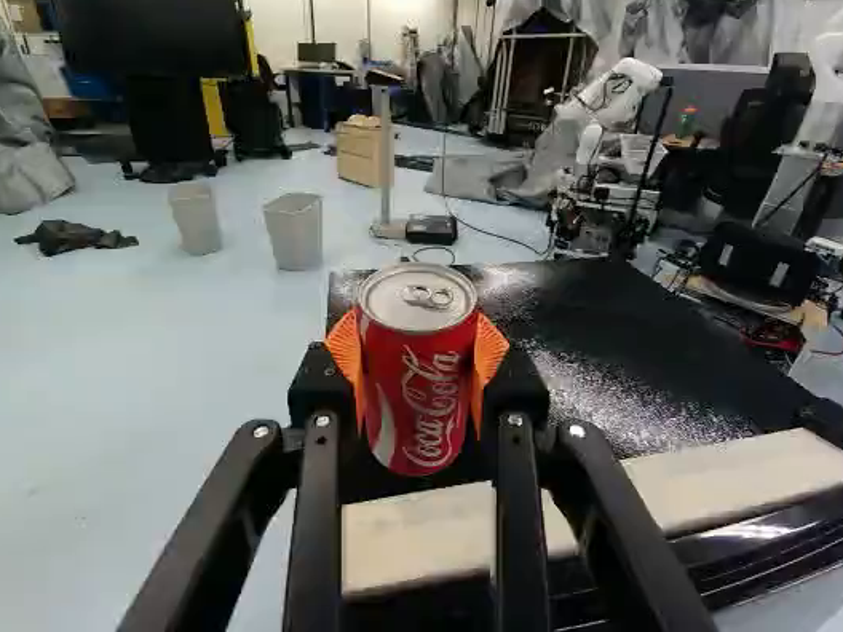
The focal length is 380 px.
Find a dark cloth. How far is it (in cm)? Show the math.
Location: (58, 237)
Endpoints: (16, 238), (136, 238)
Apparent span = 136 - 16 = 120 px
True span ≈ 76.8 cm
Distance from the camera = focal length × true span / apparent span = 380 × 76.8 / 120 = 243.2 cm
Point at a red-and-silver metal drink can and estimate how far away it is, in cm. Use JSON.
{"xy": [415, 305], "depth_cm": 18.1}
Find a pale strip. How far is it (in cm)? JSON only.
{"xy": [427, 537], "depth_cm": 24.6}
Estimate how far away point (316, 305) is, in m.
1.882
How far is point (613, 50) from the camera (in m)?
3.068
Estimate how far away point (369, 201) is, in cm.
338.0
